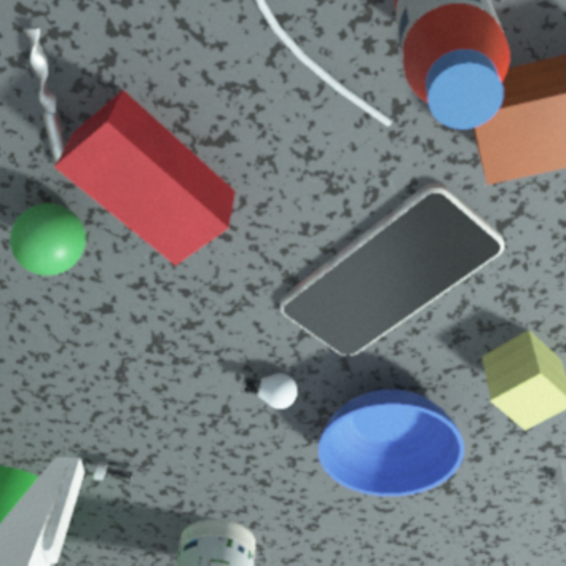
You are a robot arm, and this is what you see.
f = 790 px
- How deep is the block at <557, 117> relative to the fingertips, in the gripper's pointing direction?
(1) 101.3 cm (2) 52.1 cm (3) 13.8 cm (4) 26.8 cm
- 4
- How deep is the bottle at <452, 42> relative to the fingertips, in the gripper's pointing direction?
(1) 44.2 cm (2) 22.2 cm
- 2
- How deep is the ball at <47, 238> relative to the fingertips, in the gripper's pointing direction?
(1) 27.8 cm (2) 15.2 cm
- 1
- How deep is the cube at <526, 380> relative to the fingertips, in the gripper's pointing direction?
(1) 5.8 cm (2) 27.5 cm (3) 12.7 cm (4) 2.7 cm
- 2
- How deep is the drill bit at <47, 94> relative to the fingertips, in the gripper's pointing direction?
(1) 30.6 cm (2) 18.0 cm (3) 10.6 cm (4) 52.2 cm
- 1
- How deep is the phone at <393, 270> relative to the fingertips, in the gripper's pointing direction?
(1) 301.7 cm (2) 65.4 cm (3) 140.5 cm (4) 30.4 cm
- 4
